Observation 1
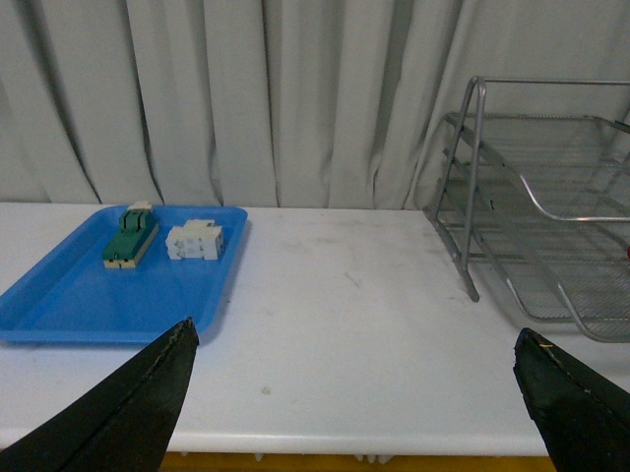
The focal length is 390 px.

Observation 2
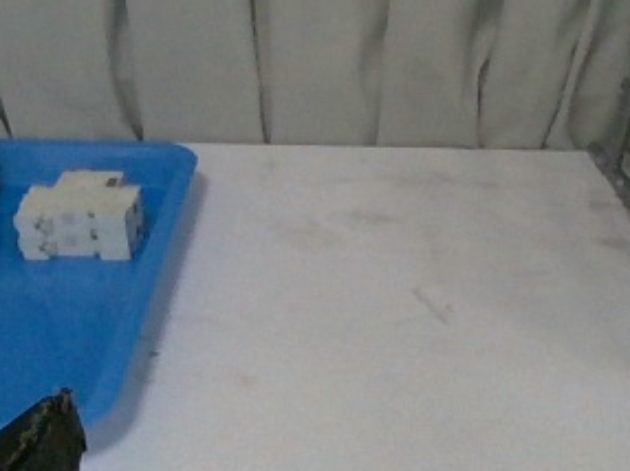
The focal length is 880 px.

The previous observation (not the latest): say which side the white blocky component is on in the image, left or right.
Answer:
left
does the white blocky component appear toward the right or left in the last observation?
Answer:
left
